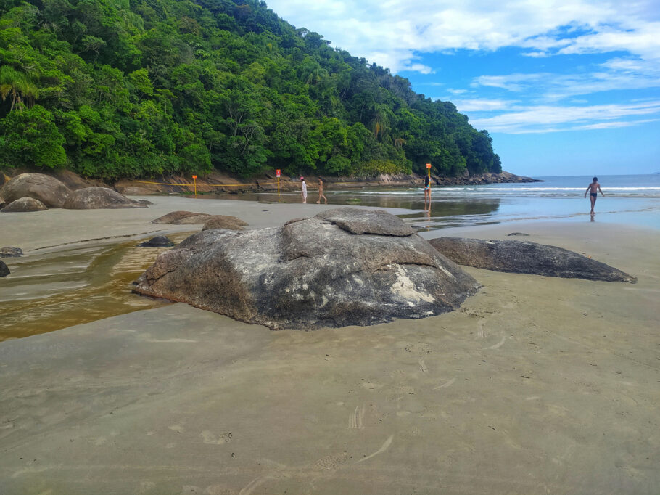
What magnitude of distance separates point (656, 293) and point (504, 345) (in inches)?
112

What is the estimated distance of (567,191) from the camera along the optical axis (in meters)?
38.6

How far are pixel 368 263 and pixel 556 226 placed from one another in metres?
9.92

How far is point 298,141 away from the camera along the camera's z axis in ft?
191

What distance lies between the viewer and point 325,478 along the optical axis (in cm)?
179

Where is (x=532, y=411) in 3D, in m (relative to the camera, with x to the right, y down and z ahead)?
(1.17, 0.94, 2.27)

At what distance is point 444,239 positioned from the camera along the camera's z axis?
21.9 feet

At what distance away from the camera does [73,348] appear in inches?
125

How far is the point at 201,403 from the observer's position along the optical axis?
2.39 meters

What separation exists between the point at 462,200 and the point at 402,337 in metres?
22.6

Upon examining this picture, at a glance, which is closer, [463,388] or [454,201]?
[463,388]

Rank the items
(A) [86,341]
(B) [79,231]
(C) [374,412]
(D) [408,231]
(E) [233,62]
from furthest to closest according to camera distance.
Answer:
(E) [233,62], (B) [79,231], (D) [408,231], (A) [86,341], (C) [374,412]

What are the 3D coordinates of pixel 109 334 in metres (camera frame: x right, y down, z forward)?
(-1.95, 0.77, 3.48)

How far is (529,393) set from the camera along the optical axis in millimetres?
2471

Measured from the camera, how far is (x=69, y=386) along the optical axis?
2.60 metres

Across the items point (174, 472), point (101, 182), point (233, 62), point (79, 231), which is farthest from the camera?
point (233, 62)

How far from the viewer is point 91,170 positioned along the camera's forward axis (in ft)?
105

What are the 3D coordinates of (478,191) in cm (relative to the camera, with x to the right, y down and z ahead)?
(1389, -519, 3691)

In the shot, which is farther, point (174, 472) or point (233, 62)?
point (233, 62)

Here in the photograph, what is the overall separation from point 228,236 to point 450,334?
2.83 metres

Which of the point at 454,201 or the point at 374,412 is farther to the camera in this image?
the point at 454,201

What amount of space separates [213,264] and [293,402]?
235 cm

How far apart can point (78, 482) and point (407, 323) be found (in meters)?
2.70
